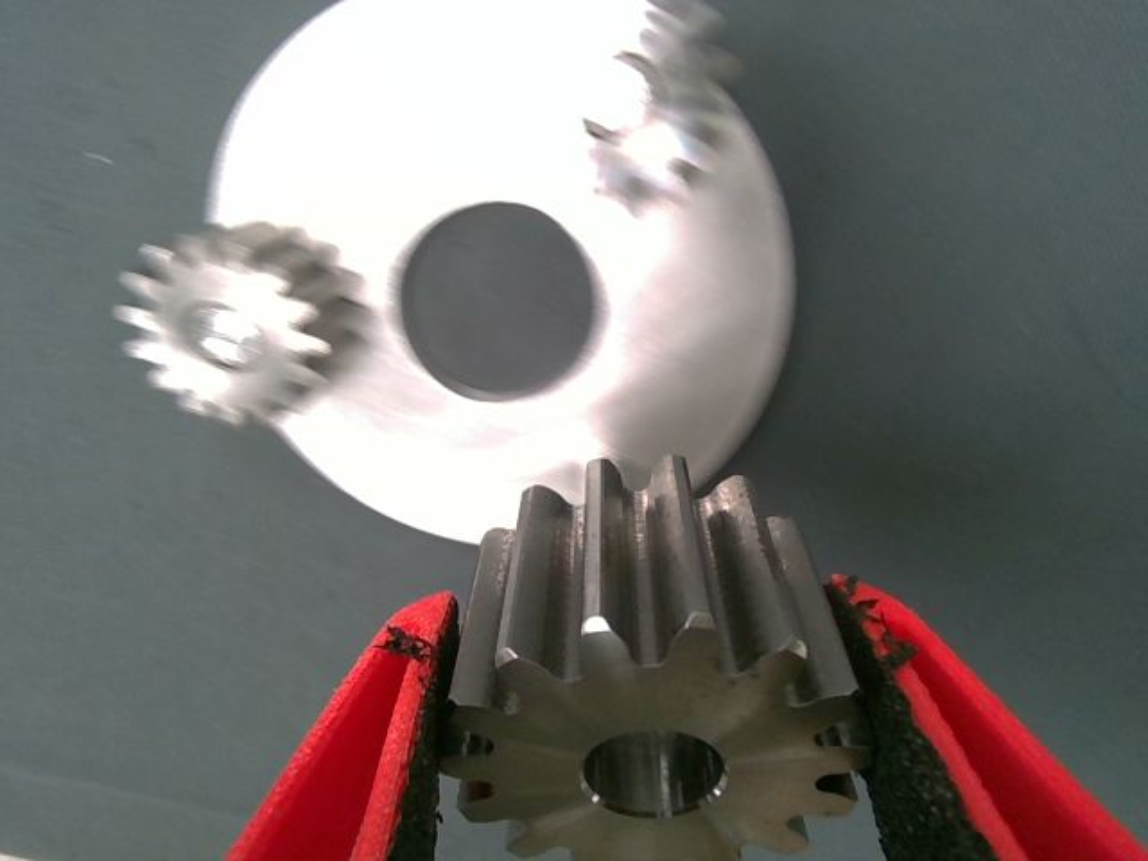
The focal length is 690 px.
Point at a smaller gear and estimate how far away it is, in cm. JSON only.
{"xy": [248, 313], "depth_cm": 13.5}
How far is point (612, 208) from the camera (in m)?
0.151
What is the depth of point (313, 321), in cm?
14.2
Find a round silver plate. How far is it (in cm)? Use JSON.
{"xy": [397, 115], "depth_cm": 14.3}
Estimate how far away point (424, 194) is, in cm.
15.1
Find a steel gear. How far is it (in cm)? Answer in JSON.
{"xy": [655, 686], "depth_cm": 7.3}
